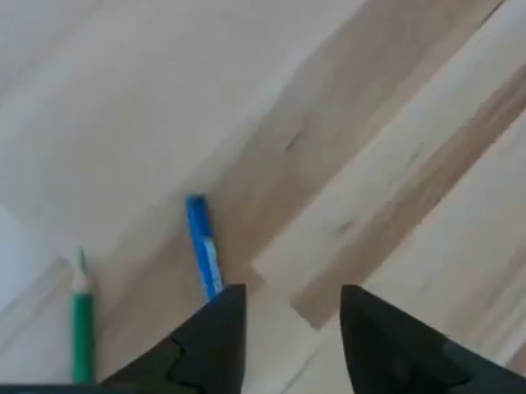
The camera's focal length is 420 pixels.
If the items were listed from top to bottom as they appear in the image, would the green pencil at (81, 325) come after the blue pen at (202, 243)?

Yes

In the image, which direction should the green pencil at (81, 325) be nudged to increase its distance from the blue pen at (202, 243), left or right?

Left

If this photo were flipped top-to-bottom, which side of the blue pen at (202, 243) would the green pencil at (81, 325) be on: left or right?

Left

